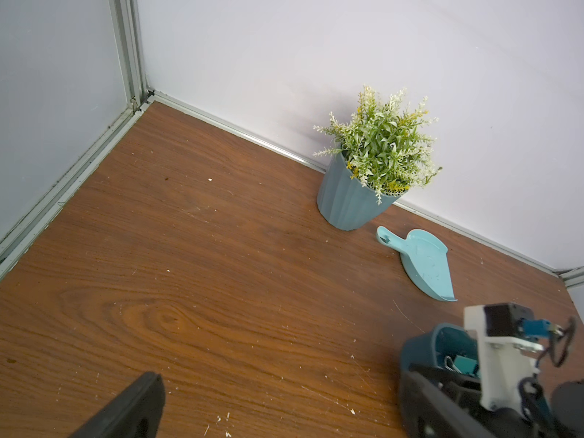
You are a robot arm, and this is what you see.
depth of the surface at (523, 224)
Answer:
64.2 centimeters
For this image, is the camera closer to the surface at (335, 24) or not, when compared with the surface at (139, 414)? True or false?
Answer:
false
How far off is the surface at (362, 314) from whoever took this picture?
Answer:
41.1 centimeters
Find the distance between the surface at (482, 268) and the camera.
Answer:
60.9 centimeters
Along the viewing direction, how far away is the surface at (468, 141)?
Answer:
52.2 centimeters
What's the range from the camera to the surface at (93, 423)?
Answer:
5.9 centimeters
